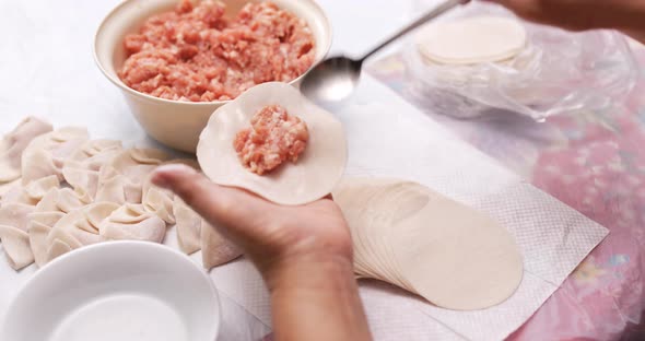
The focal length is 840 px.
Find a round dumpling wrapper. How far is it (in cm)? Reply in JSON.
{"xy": [288, 174], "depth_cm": 51.0}
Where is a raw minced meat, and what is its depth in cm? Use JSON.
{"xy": [271, 140], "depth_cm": 51.3}
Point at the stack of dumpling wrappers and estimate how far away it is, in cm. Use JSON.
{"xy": [427, 244], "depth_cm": 53.5}
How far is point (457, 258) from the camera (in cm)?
53.0
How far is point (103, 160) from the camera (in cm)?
58.9
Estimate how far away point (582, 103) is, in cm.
63.2
